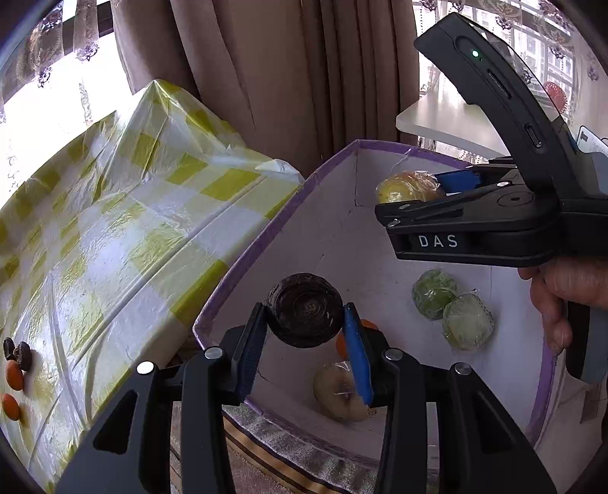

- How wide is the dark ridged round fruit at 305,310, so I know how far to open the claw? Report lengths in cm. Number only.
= 3.9
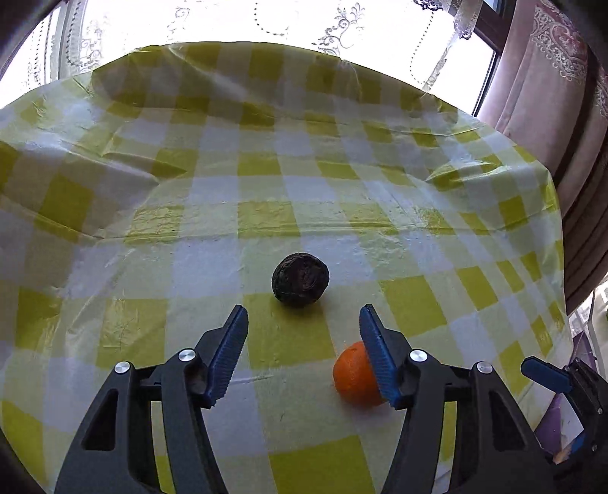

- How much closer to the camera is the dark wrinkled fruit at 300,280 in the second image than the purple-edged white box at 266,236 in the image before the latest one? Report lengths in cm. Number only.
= 3.3
